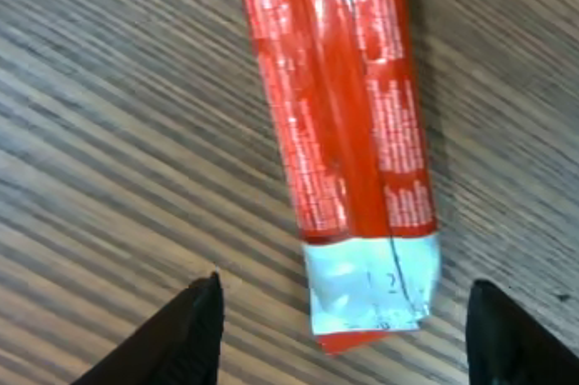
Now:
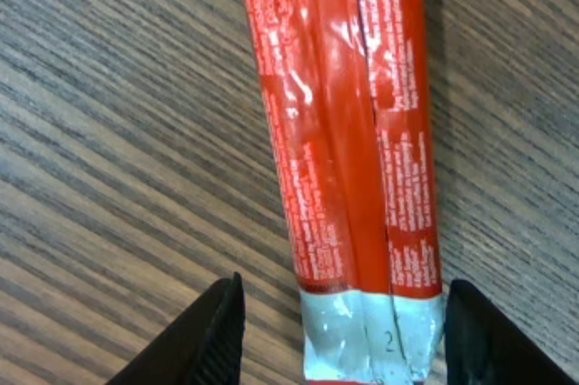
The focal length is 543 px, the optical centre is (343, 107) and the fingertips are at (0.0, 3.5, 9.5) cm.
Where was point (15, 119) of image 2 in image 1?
[18, 94]
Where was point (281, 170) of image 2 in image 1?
[279, 128]
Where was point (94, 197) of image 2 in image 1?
[95, 166]
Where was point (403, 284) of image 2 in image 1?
[401, 225]
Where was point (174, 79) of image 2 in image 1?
[165, 49]
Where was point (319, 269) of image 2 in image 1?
[321, 220]
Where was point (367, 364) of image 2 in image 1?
[372, 309]
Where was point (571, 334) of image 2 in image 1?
[549, 280]
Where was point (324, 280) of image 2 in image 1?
[327, 231]
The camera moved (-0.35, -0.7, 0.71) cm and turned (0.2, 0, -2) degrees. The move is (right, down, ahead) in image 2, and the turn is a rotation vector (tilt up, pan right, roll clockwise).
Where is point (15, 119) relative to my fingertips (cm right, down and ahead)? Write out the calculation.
In image 1: (18, 94)
Lens distortion: small
Without the rotation = (18, 94) rotated by (-0.2, 0, 2) degrees = (19, 85)
Disparity in y = 85 − 119 = -34 px
Pixels from centre = 85 − 107 = -22 px
Depth = (focal length × move down − pixels from centre × move ahead) / disparity = (543 × (-0.7) − (-22) × 0.71) / (-34) = (-380.1 − (-15.62)) / (-34) = -364.48 / (-34) = 10.7 cm
Right of the camera = (x − centre x) × depth / focal length = (15 − 343) × 10.7 / 543 = -6.5 cm
Down from the camera = (y − centre y) × depth / focal length = (119 − 107) × 10.7 / 543 = 0.2 cm
Offset = (right, down, depth) − fingertips = (-6.5, 0.2, 10.7) − (0.0, 3.5, 9.5) = (-6.5, -3.3, 1.2) cm
Would closing now pinch that exact spot? no
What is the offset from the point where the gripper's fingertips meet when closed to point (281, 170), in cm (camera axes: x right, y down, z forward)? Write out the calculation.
In image 1: (279, 128)
Lens distortion: small
Without the rotation = (279, 128) rotated by (-0.2, 0, 2) degrees = (278, 128)
Disparity in y = 128 − 170 = -42 px
Pixels from centre = 128 − 107 = 21 px
Depth = (focal length × move down − pixels from centre × move ahead) / disparity = (543 × (-0.7) − 21 × 0.71) / (-42) = (-380.1 − 14.91) / (-42) = -395.01 / (-42) = 9.4 cm
Right of the camera = (x − centre x) × depth / focal length = (281 − 343) × 9.4 / 543 = -1.1 cm
Down from the camera = (y − centre y) × depth / focal length = (170 − 107) × 9.4 / 543 = 1.1 cm
Offset = (right, down, depth) − fingertips = (-1.1, 1.1, 9.4) − (0.0, 3.5, 9.5) = (-1.1, -2.4, -0.1) cm
Would closing now pinch that exact spot? no
